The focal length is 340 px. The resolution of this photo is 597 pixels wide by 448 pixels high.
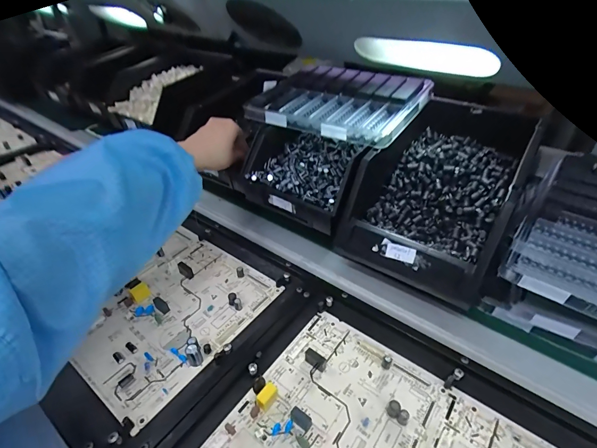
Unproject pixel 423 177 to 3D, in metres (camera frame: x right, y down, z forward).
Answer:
(0.160, -0.060, 0.433)

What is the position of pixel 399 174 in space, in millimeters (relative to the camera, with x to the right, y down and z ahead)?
(132, -65, 445)

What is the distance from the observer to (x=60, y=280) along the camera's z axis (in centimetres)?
26.3

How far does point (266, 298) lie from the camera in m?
0.393

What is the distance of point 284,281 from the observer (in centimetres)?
40.5

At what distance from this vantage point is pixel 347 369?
32.5 cm

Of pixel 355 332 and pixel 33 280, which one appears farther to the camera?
pixel 355 332

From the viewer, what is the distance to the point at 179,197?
365 mm

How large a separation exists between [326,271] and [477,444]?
0.217 meters

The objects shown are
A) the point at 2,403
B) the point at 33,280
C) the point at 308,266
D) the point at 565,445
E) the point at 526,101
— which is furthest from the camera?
the point at 526,101

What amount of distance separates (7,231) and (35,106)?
2.582 feet

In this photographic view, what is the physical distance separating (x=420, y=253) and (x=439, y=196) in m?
0.112

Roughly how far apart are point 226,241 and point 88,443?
259mm

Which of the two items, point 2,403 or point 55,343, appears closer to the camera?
point 2,403

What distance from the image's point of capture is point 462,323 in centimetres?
35.1

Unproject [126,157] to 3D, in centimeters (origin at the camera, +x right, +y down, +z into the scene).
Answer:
(-16.2, -6.3, 32.0)

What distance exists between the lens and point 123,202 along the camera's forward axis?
1.010 ft

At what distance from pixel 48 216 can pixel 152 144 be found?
0.386 feet

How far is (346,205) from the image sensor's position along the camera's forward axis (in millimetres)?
385

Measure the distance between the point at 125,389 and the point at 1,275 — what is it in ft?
0.489

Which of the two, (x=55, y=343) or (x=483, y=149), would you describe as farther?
(x=483, y=149)

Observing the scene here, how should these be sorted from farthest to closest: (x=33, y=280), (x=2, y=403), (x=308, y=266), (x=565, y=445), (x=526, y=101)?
(x=526, y=101)
(x=308, y=266)
(x=565, y=445)
(x=33, y=280)
(x=2, y=403)

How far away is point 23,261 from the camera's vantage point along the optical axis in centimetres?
24.4
